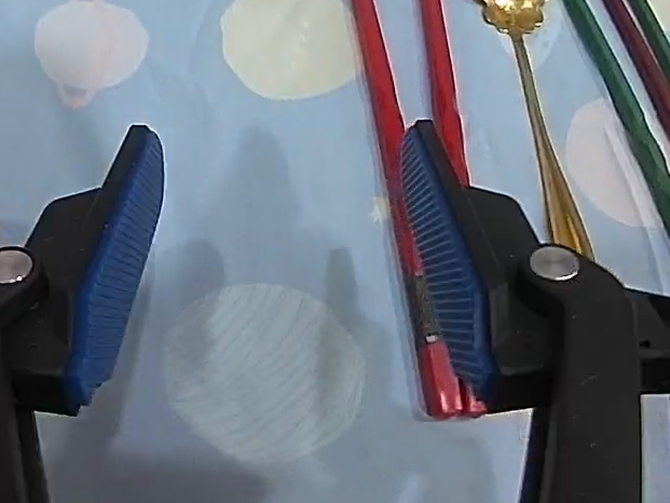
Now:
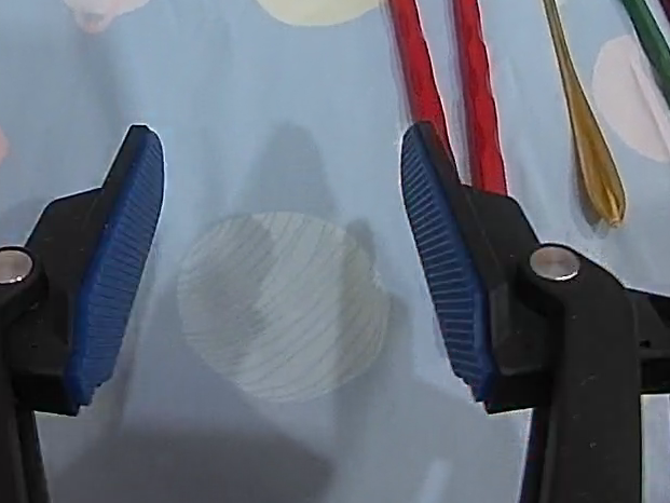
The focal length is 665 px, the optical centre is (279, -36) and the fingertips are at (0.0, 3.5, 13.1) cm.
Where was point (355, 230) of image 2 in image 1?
[333, 301]
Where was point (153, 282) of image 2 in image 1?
[143, 330]
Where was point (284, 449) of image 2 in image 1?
[267, 500]
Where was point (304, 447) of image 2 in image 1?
[285, 502]
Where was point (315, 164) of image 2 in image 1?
[294, 237]
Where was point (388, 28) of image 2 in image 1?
[365, 100]
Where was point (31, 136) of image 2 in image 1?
[17, 208]
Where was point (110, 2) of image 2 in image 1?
[92, 77]
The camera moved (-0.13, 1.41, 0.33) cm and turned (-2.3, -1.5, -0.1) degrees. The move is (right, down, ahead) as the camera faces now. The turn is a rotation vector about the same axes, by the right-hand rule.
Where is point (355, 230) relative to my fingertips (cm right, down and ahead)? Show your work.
In image 1: (333, 301)
Lens distortion: too large to triangulate
Depth ≈ 15.2 cm
Right of the camera ≈ 1.9 cm
Down from the camera ≈ 6.5 cm
Offset = (right, down, depth) - fingertips = (1.9, 6.5, 15.2) - (0.0, 3.5, 13.1) = (1.9, 3.0, 2.1) cm
Between the fingers? no
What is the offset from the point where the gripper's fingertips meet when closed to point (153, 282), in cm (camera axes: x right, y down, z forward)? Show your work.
In image 1: (143, 330)
Lens distortion: too large to triangulate
Depth ≈ 13.9 cm
Right of the camera ≈ -2.9 cm
Down from the camera ≈ 7.3 cm
Offset = (right, down, depth) - fingertips = (-2.9, 7.3, 13.9) - (0.0, 3.5, 13.1) = (-2.9, 3.8, 0.8) cm
Between the fingers? no
